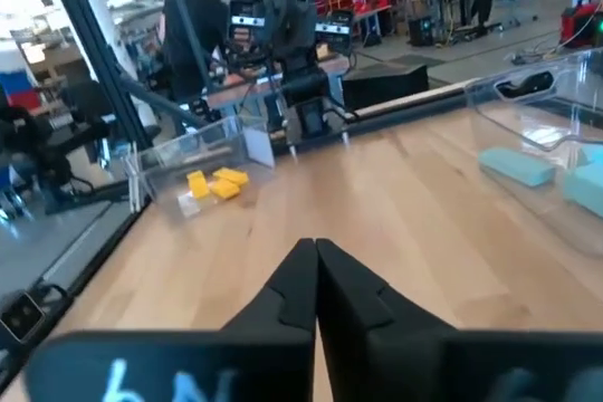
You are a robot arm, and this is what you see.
Question: Is the mint-green blocks at [526, 168] positioned on the right or on the left of the yellow blocks at [216, 185], as seen in the image?
Answer: right

Question: Along the camera's depth axis, is the yellow blocks at [216, 185] closer or farther than the mint-green blocks at [526, 168]?
Answer: farther

